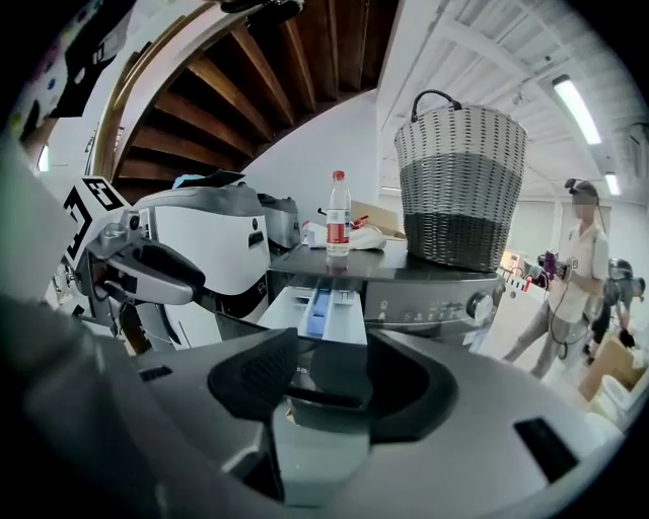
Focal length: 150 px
Is the control panel @ 435,303 or pixel 281,123 the nearer one?
The control panel @ 435,303
closest to cam between pixel 333,149 and pixel 335,273?
Pixel 335,273
Looking at this photo, what's the depth of pixel 246,205? Round it.
0.57 m
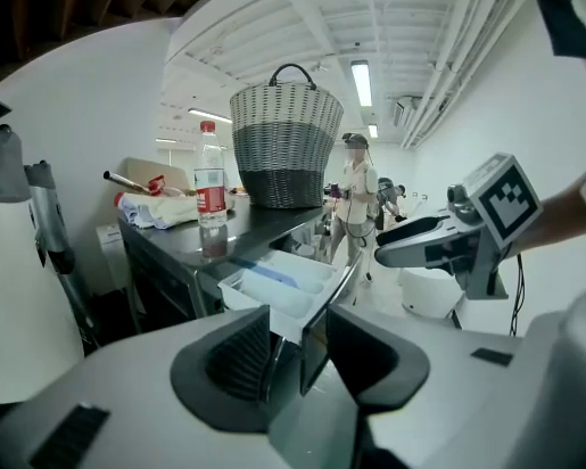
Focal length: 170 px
Is the basket @ 286,150 or the bottle @ 211,179 the nearer one?
The bottle
closest to cam between pixel 146,276 and pixel 282,178?
Pixel 146,276
Looking at this photo, what's the depth of pixel 205,287? Round it.
0.21 m
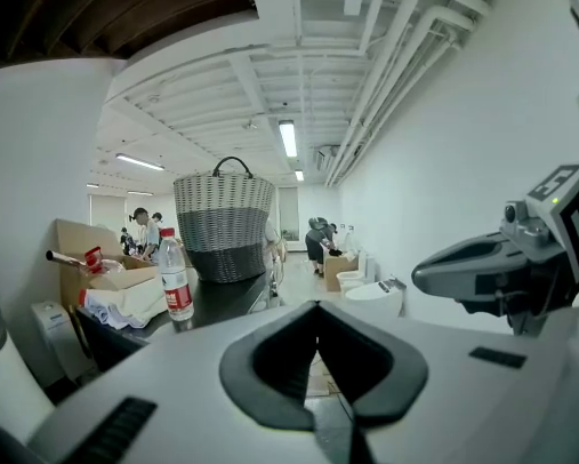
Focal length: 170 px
Is pixel 322,199 or the woven basket @ 226,225 the nearer one?
The woven basket @ 226,225
closest to cam between pixel 295,186 and pixel 409,182?
Pixel 409,182
Looking at this photo, what's the depth of pixel 272,188? Round it.
0.78 m
